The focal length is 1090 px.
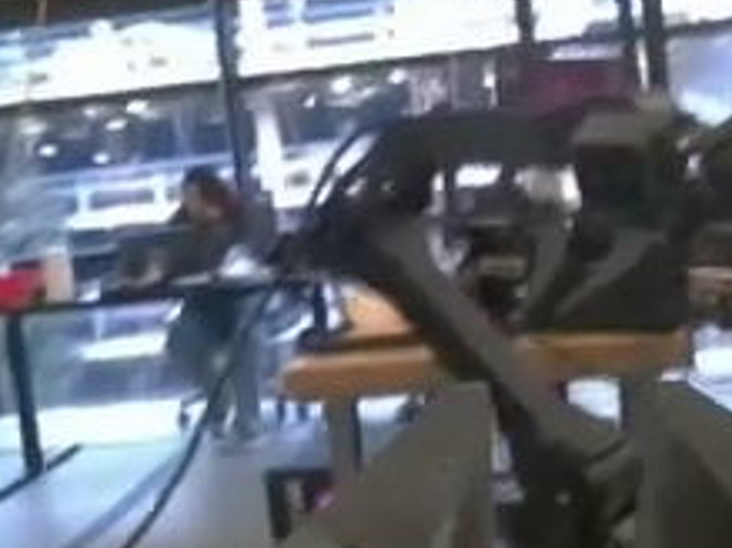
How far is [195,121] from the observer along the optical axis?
4.785m

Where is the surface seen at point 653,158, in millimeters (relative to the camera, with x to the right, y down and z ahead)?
(165, -66, 603)

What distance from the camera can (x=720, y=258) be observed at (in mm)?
572

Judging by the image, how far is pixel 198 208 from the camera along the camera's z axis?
4.610 meters

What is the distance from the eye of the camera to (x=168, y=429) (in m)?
4.939

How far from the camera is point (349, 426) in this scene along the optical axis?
2136 mm

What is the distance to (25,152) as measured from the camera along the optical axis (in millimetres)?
4916

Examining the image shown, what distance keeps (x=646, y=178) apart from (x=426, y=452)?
1.794ft

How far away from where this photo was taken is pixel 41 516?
4202 millimetres

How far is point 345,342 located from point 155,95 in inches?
111.52

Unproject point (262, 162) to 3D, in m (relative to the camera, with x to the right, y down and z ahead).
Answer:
(-0.433, -0.489, 4.754)

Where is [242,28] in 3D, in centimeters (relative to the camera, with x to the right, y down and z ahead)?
(-52.0, -106.4, 472.7)

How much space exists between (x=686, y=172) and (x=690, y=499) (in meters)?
0.561

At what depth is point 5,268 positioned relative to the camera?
4.727 metres

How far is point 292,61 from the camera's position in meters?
4.702

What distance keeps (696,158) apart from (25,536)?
149.69 inches
